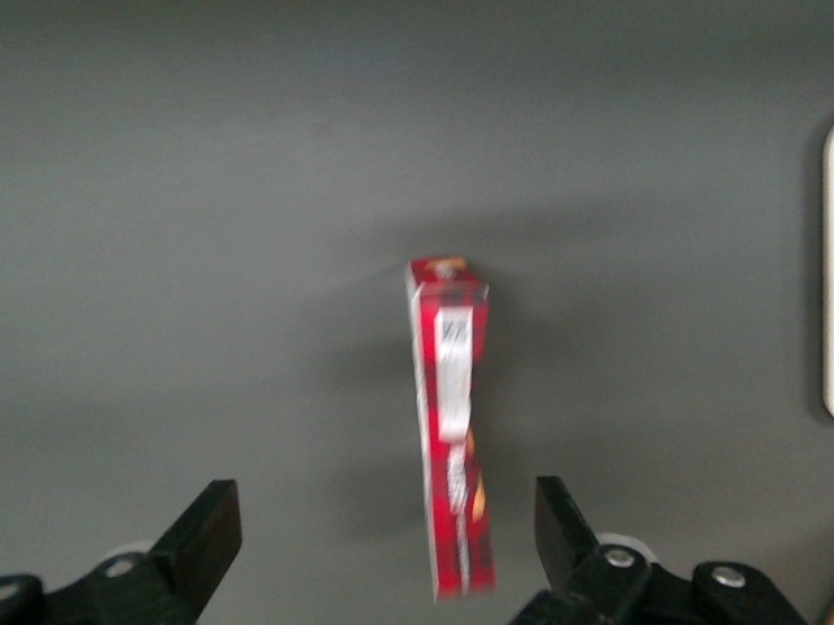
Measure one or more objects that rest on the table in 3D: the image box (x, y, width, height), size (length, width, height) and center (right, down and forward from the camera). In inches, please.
1. red cardboard box: [407, 257, 88, 342]; [8.4, 1.8, 4.1]; [0.9, 2.9, 13.8] in

